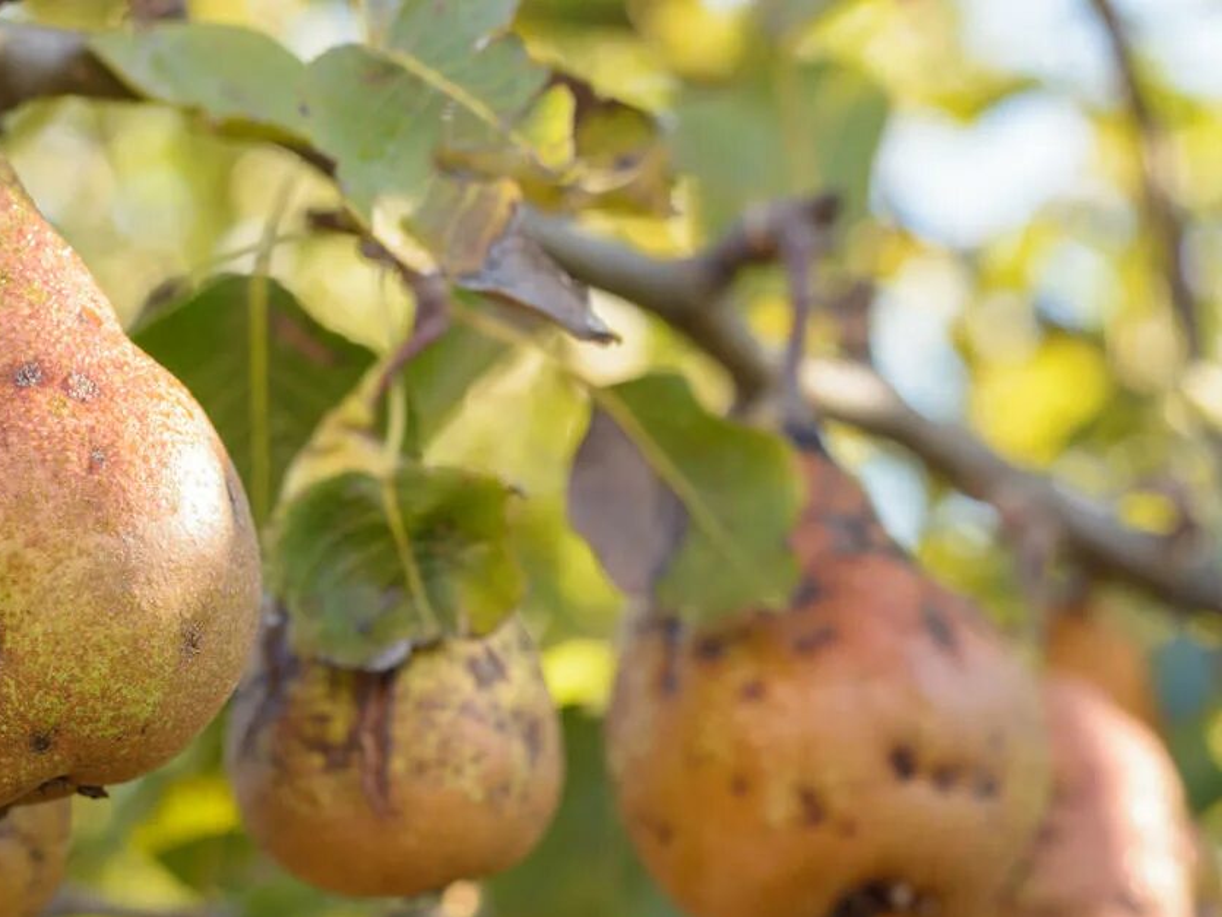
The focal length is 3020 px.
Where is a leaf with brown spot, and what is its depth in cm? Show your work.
Location: (686, 500)
Opposite edges: (591, 392), (782, 604)
Size in the image = √((782 - 591)² + (604 - 392)²) = 285 px
True size ≈ 5.3 cm
Depth = focal length × true size / size in the image = 3020 × 5.3 / 285 = 56.2 cm
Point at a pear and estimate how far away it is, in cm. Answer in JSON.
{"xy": [5, 480], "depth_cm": 40.3}
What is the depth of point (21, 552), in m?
0.401
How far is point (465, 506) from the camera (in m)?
0.506
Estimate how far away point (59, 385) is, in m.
0.413
